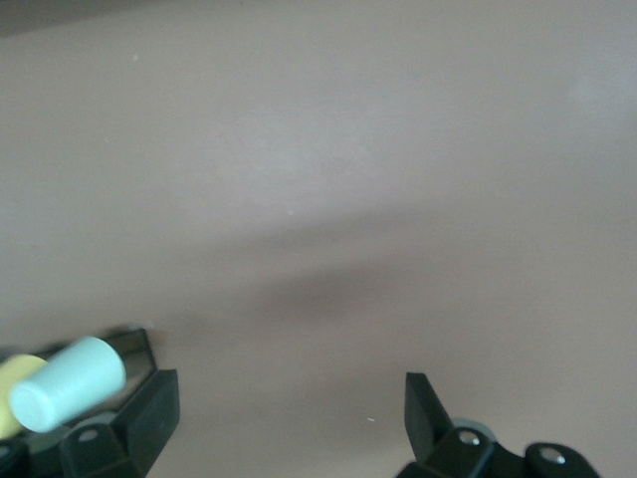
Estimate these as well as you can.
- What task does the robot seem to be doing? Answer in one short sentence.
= It may be handling or moving cups, though the photo doesn't show exactly what it's doing with them.
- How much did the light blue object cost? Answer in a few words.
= Can't tell from the photo.
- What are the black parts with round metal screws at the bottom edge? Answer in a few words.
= Parts of the gripper.
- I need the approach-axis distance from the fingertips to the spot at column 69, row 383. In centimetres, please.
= 22
